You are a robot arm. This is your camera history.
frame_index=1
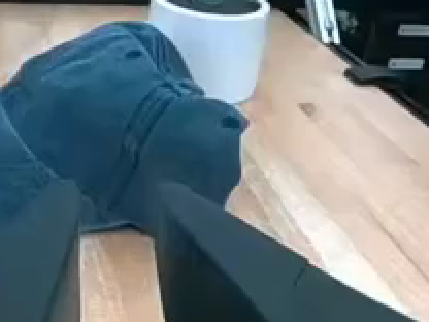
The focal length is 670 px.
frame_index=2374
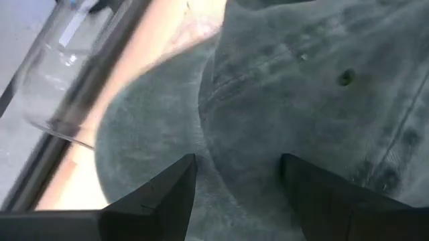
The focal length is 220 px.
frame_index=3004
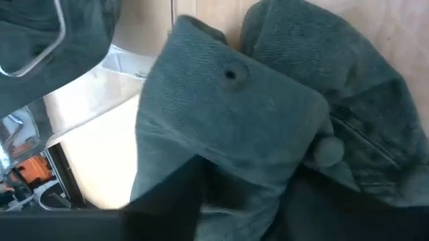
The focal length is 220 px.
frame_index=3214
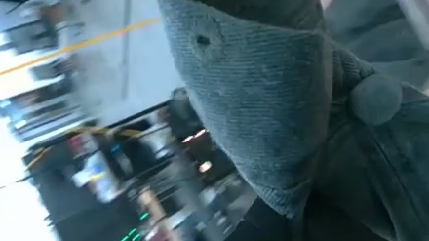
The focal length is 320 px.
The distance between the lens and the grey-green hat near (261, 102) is seventy-four millimetres.
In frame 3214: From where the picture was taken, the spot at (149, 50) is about three thousand four hundred eighty-six millimetres away.
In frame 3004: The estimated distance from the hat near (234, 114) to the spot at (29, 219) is sixty-one millimetres.
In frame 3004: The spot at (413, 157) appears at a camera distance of ninety-two millimetres.
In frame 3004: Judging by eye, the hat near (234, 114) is eighty millimetres from the camera.
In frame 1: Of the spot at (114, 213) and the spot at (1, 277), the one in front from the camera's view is the spot at (1, 277).
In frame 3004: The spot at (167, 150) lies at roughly ninety-two millimetres from the camera.
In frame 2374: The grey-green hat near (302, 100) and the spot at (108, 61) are two hundred millimetres apart.
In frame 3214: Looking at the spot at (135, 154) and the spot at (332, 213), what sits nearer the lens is the spot at (332, 213).
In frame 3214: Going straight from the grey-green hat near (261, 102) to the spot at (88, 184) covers two thousand nine hundred fourteen millimetres.
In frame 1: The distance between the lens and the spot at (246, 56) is five hundred sixty-two millimetres.
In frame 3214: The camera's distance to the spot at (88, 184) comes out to two thousand seven hundred thirty-eight millimetres.
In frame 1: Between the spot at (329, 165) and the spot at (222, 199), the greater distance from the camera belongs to the spot at (329, 165).
